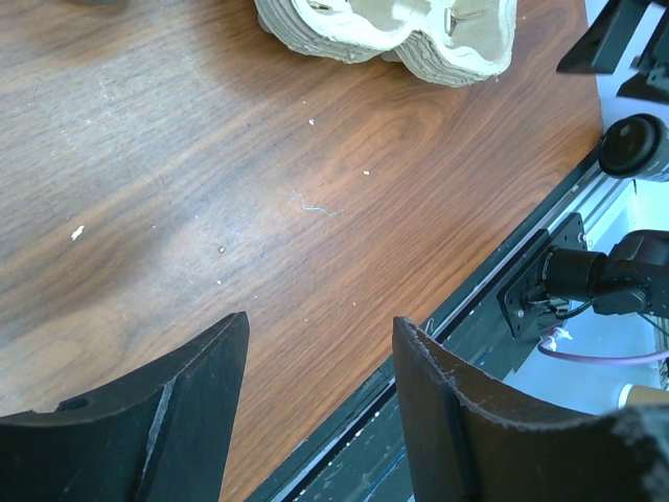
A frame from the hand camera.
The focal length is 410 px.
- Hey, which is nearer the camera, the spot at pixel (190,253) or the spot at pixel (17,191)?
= spot at pixel (17,191)
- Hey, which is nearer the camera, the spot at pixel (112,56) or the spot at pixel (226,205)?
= spot at pixel (112,56)
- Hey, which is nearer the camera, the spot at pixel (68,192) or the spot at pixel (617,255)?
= spot at pixel (68,192)
